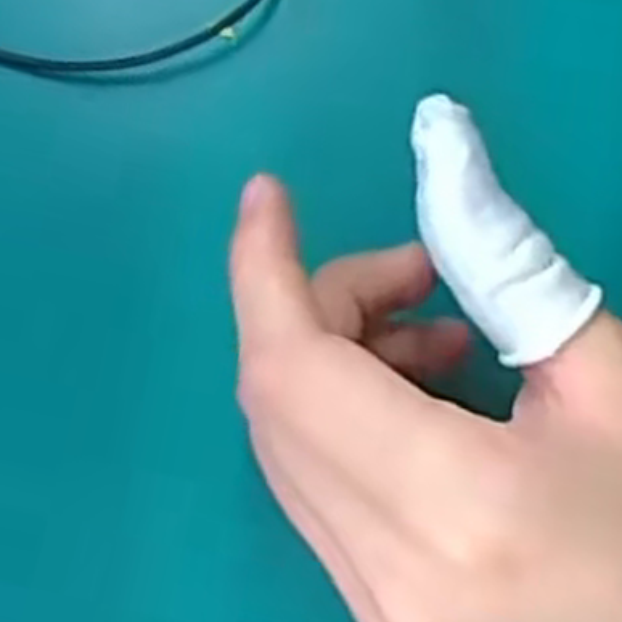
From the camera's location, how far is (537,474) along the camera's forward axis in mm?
230

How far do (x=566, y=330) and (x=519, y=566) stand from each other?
4.5 cm

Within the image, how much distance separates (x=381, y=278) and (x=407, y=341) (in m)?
0.020

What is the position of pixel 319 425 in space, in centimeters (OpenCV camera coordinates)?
(0.1, 2.0, 23.1)

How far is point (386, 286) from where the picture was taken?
26.8cm

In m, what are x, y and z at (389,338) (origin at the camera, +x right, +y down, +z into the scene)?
(0.017, 0.006, 0.281)

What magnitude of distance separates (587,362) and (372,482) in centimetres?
4.9

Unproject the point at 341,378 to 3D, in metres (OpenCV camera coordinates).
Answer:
(0.005, 0.012, 0.230)

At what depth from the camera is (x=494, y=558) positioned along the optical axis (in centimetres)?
22.8

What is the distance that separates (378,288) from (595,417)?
51 mm

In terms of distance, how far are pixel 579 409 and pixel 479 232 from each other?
37 millimetres

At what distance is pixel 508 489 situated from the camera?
228 mm

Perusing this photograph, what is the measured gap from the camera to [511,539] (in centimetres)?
22.8

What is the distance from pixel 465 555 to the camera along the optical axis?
0.229 meters

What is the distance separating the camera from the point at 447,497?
226 mm

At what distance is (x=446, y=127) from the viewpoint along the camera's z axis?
0.782ft

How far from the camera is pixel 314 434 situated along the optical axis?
0.762 ft
